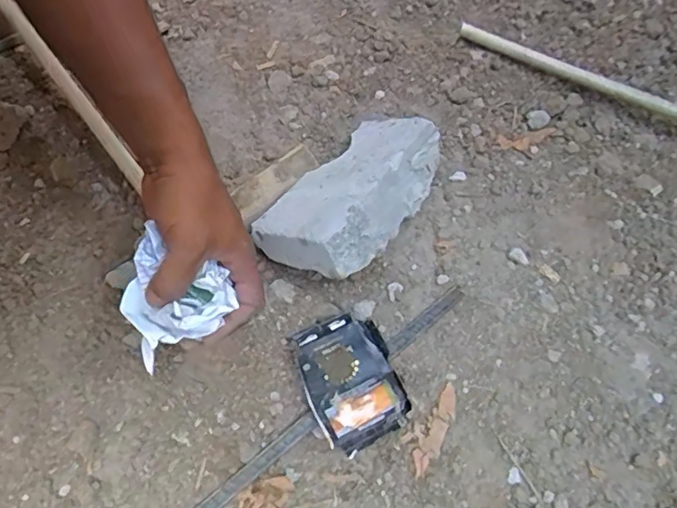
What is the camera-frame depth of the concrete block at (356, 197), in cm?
53.8
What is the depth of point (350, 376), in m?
0.467
